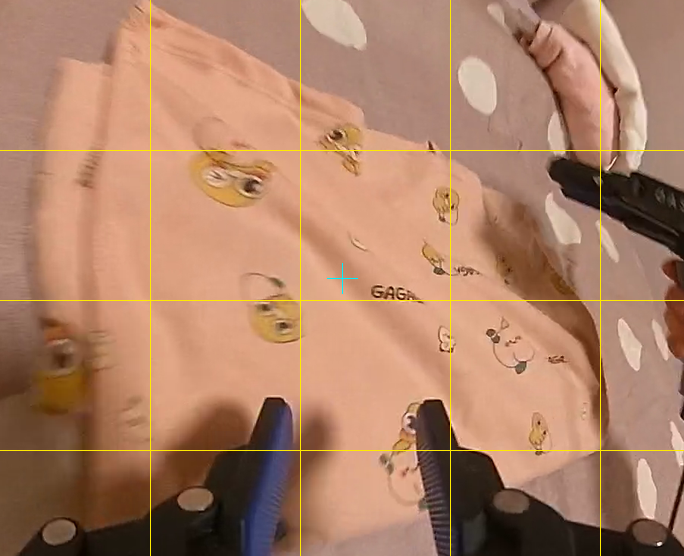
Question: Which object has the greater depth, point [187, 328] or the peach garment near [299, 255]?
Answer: the peach garment near [299, 255]

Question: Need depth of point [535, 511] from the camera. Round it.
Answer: roughly 7 cm

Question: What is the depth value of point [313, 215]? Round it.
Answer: roughly 21 cm

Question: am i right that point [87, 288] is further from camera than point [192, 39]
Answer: no

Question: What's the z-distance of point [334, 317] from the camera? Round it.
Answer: roughly 19 cm

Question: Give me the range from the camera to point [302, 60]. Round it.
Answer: roughly 29 cm

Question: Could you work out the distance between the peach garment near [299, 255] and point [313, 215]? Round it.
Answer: roughly 3 cm

